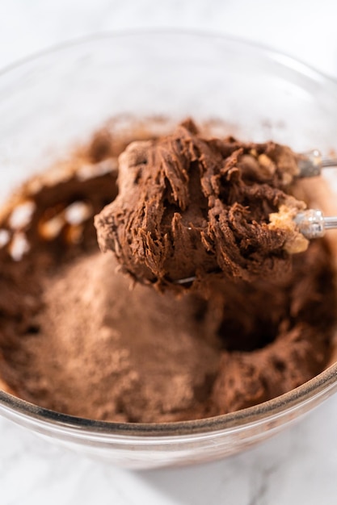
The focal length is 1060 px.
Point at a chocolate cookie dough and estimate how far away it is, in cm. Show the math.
Location: (202, 209)
Opposite edges: (95, 219), (304, 204)
Span in the image = √((304 − 95)² + (219 − 204)²) = 210 px
True span ≈ 10.0 cm
Depth = focal length × true span ÷ span in the image = 1060 × 10.0 ÷ 210 = 50.5 cm
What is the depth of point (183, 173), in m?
0.505
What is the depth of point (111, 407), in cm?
55.3
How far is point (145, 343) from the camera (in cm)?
57.0
